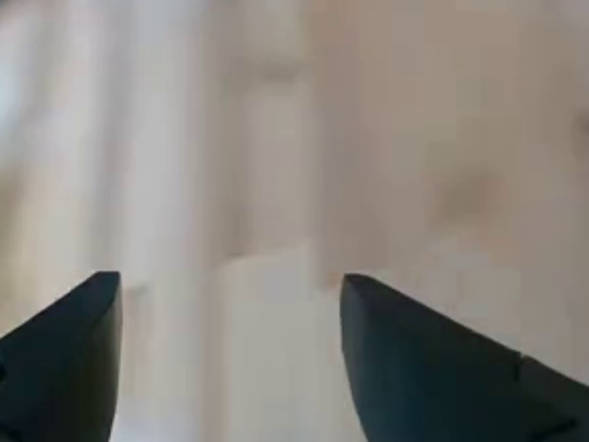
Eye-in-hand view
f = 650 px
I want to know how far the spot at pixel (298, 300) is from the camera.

about 21.5 centimetres

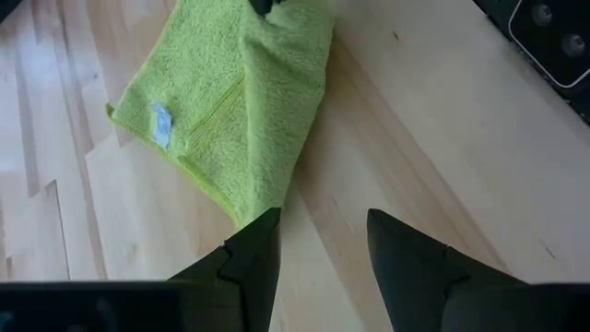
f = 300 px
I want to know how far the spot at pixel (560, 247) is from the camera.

about 12.5 centimetres

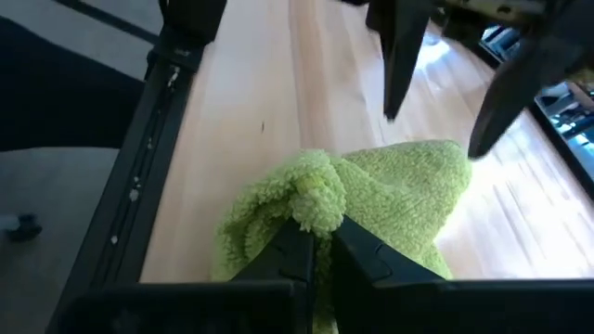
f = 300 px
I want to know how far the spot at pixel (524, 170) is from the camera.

about 42.5 centimetres

